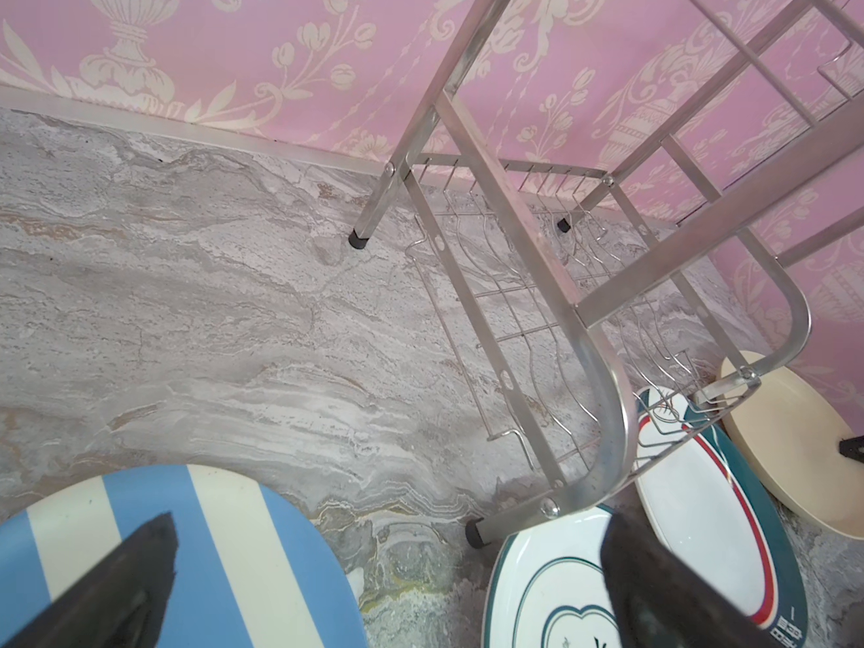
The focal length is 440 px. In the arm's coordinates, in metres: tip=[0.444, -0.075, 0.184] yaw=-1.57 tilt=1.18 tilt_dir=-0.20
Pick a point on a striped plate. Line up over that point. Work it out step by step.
Striped plate: pixel (264, 620)
Going straight down, the gripper lands at: (228, 609)
Error right in the image ≈ 0.018 m
Error up in the image ≈ -0.004 m
Image right, in the arm's axes = (cos(yaw), sin(yaw)) = (cos(-1.57), sin(-1.57)) = (0.001, -1.000)
Image up, in the arm's axes = (-sin(yaw), cos(yaw)) = (1.000, 0.001)
Move = error right * image right + error up * image up = 0.018 * (0.001, -1.000) + (-0.004) * (1.000, 0.001) = (-0.004, -0.018) m
Goal = tip + move = (0.444, -0.075) + (-0.004, -0.018) = (0.440, -0.093) m
Length of the move = sqrt((-0.004)^2 + (-0.018)^2) = 0.018 m
Lined up before the move (within 0.02 m)? 0.018 < 0.02, so yes
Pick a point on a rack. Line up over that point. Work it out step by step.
Rack: pixel (560, 288)
Going straight down, the gripper lands at: (228, 609)
Error right in the image ≈ 0.107 m
Error up in the image ≈ 0.115 m
Image right, in the arm's axes = (cos(yaw), sin(yaw)) = (cos(-1.57), sin(-1.57)) = (0.001, -1.000)
Image up, in the arm's axes = (-sin(yaw), cos(yaw)) = (1.000, 0.001)
Move = error right * image right + error up * image up = 0.107 * (0.001, -1.000) + 0.115 * (1.000, 0.001) = (0.115, -0.107) m
Goal = tip + move = (0.444, -0.075) + (0.115, -0.107) = (0.559, -0.182) m
Length of the move = sqrt(0.115^2 + (-0.107)^2) = 0.157 m
Lined up before the move (within 0.02 m)? 0.157 >= 0.02, so no
